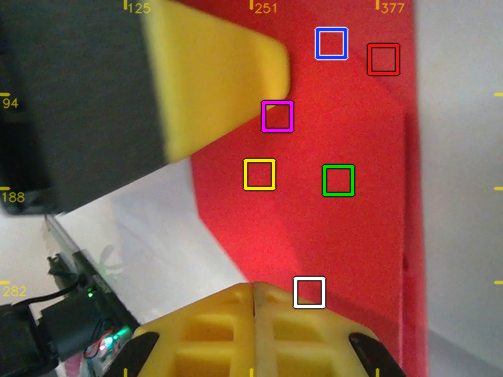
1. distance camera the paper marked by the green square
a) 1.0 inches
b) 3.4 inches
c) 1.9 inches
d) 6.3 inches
b
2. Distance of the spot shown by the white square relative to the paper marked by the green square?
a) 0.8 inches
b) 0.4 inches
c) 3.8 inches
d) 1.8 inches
d
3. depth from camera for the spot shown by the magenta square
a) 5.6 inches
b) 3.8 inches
b
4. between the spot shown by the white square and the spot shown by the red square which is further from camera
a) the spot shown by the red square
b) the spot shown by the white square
b
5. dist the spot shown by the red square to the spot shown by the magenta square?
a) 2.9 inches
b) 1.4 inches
b
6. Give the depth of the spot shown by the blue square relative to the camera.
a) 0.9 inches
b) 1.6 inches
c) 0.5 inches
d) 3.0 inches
d
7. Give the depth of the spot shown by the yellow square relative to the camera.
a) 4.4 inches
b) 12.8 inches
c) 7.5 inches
a
